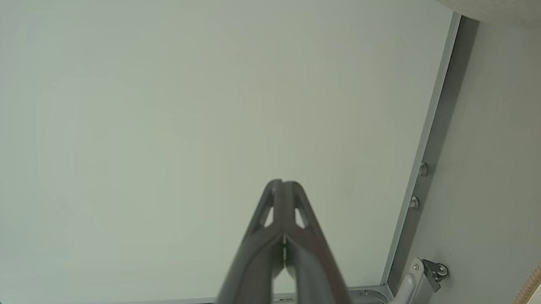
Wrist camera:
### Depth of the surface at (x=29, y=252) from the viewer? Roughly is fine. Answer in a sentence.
From the lens, the surface at (x=29, y=252) is about 736 millimetres away.

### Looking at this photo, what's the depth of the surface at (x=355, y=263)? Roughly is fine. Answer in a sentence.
Along the camera's viewing axis, the surface at (x=355, y=263) is 869 millimetres out.

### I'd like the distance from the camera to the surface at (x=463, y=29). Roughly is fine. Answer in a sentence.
Judging by eye, the surface at (x=463, y=29) is 664 millimetres from the camera.

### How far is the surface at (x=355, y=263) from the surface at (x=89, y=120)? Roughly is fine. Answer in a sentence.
The estimated distance from the surface at (x=89, y=120) to the surface at (x=355, y=263) is 787 millimetres.

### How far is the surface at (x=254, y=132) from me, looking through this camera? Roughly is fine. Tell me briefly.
The depth of the surface at (x=254, y=132) is 672 millimetres.

